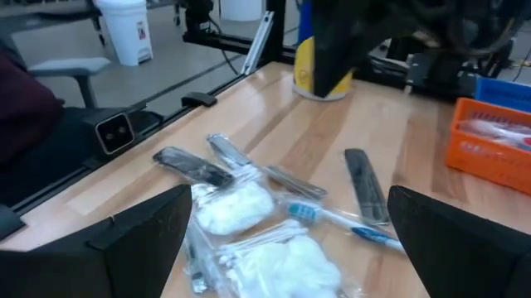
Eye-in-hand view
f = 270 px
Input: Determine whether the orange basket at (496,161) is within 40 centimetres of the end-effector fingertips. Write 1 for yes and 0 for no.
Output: 1
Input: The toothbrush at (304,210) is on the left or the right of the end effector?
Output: Right.
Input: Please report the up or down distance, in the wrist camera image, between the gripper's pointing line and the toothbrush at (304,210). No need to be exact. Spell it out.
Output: Down by ten centimetres.
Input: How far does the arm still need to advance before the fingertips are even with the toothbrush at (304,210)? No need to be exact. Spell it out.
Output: Fourteen centimetres.
